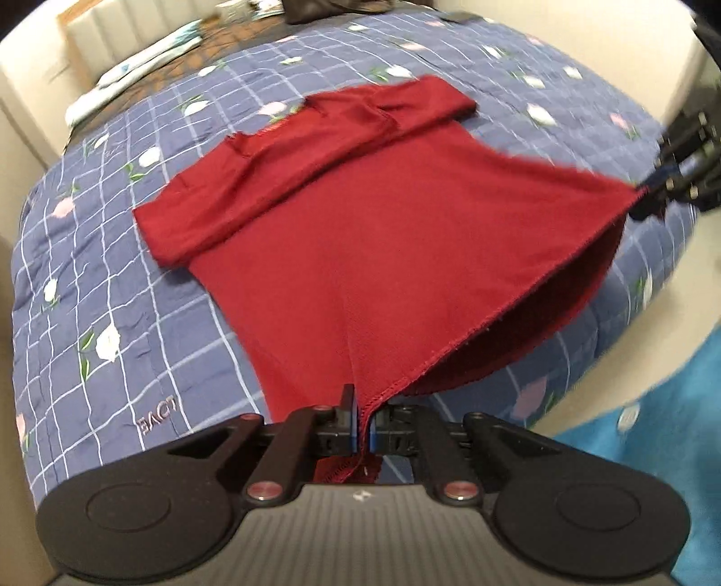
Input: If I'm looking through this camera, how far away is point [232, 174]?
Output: Looks like 0.388 m.
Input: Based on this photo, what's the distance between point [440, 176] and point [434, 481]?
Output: Roughly 0.347 m in a straight line.
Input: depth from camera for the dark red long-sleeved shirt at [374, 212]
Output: The depth is 0.333 m.
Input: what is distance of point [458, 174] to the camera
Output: The depth is 0.339 m.
